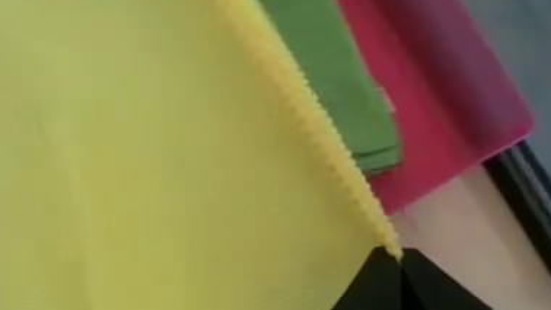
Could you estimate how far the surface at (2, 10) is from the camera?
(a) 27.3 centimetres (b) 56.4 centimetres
(a)
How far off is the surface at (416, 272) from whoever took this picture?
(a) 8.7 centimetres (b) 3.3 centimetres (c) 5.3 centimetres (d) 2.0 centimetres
(a)
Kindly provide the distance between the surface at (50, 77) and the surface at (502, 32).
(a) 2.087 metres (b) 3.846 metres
(a)
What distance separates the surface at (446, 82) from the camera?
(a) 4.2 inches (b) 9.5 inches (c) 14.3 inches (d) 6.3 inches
(c)
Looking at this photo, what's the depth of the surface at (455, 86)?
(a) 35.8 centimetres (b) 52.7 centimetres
(a)
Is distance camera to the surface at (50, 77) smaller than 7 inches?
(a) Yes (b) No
(b)
